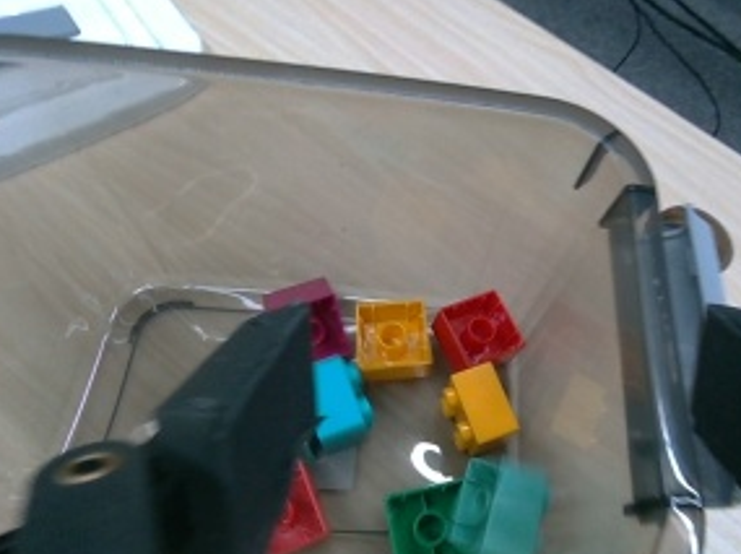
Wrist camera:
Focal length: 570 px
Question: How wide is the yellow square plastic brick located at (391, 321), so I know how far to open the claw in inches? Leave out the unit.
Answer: 1.3

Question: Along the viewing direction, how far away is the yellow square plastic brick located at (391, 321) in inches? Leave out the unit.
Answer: 10.3

